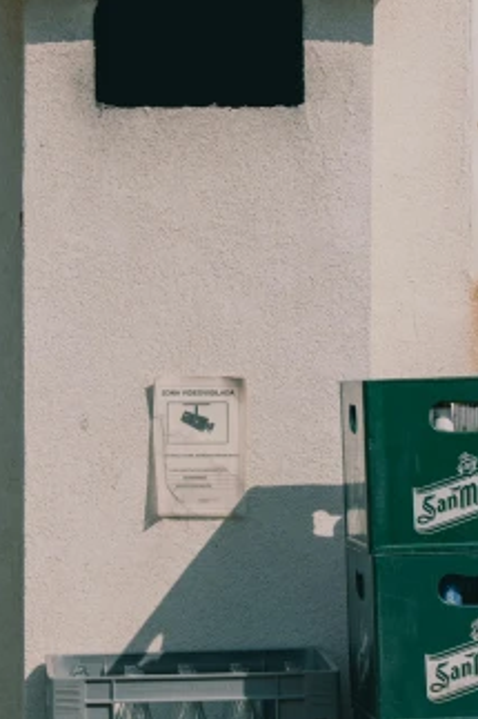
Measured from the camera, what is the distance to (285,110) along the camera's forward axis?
5.86 metres

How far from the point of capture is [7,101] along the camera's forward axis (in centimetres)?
620

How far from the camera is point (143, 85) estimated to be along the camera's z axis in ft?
19.5

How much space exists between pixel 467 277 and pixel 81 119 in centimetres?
125

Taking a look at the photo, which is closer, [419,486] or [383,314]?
[419,486]

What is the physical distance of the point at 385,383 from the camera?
5263mm

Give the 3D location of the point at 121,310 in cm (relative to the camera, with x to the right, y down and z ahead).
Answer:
(-32, -13, 582)

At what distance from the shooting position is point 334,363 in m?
5.87

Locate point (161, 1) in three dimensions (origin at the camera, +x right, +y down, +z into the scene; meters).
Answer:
(-0.22, -1.00, 5.98)

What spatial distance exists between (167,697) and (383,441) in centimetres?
84

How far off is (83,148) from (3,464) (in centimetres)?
98

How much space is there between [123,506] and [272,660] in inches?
22.8

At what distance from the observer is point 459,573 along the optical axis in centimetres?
522

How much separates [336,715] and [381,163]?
5.63 feet

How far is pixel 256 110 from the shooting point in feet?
19.2

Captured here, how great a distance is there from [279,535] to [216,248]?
81 centimetres

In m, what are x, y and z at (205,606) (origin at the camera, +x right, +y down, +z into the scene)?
(-0.09, 0.68, 5.86)

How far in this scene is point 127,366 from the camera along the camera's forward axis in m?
5.82

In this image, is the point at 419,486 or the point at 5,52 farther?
the point at 5,52

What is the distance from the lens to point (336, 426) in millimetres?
5880
